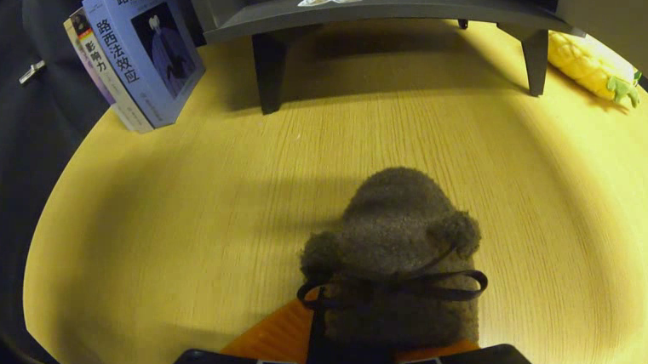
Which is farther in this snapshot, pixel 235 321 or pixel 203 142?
pixel 203 142

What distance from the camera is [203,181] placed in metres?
0.229

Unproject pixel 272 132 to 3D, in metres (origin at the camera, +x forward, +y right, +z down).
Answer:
(0.254, -0.049, -0.053)

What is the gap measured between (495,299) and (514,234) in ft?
0.172

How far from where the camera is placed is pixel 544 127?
200 millimetres

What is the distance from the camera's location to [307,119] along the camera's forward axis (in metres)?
0.256

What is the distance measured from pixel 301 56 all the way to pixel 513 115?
11.31 inches

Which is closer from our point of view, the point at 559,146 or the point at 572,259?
the point at 572,259

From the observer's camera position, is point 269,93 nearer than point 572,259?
No

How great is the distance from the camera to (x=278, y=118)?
0.873ft

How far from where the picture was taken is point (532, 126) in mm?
203

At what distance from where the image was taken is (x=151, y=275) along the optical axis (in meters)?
0.177

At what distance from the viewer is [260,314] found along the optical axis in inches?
5.88

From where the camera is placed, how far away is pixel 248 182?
218 millimetres

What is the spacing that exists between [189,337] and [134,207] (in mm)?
158

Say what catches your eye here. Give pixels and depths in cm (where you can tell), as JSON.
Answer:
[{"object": "yellow pineapple-shaped plush toy", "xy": [589, 65]}, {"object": "fuzzy grey-brown shoe", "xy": [395, 240]}, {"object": "wooden table", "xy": [180, 231], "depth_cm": 20.0}]

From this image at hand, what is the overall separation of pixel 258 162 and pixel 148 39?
24.5 cm

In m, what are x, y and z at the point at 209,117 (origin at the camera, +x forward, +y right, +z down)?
(0.294, -0.133, -0.083)
